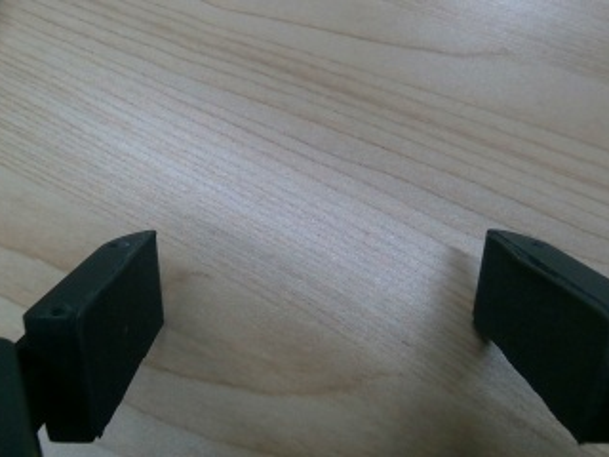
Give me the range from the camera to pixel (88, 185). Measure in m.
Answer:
0.111 m.
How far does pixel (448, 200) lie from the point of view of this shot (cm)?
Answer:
11.0 cm.
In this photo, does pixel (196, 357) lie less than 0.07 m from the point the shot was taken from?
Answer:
No.
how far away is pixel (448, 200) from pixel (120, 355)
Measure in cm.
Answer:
8.5 cm.
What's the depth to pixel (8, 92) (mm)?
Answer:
118 mm.
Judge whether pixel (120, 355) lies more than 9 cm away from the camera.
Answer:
No.
